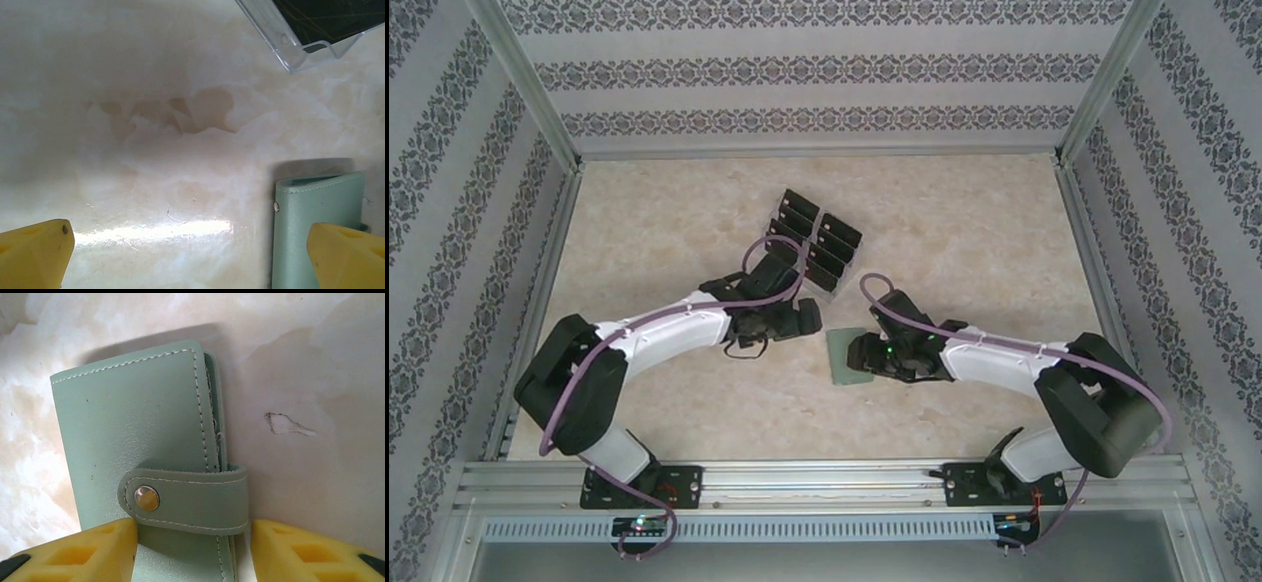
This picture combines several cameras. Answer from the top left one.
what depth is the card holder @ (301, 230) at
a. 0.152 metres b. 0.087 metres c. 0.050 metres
a
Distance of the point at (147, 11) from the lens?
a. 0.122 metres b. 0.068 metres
a
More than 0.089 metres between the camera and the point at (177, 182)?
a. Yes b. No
a
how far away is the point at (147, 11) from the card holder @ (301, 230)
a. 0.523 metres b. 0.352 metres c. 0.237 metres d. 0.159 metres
d
